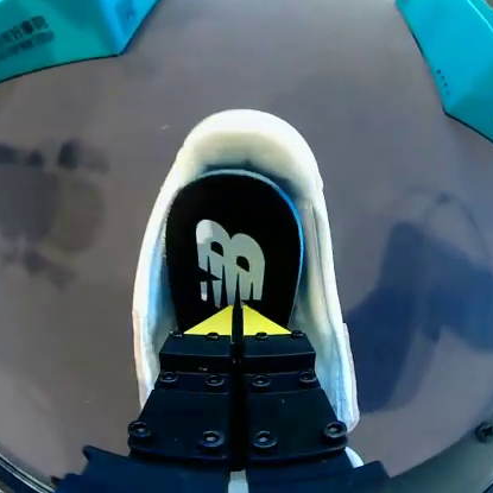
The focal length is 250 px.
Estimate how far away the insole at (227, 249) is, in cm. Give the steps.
Physical size ≈ 5.7 cm
Opposite edges: (165, 252), (302, 246)
Size in pixels = sqrt((302 - 165)^2 + (252 - 246)^2) = 137 px
Distance from the camera = focal length * physical size / size in pixels = 250 * 5.7 / 137 = 10.4 cm
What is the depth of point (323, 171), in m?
0.199
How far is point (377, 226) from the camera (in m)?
0.191
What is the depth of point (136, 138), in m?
0.200
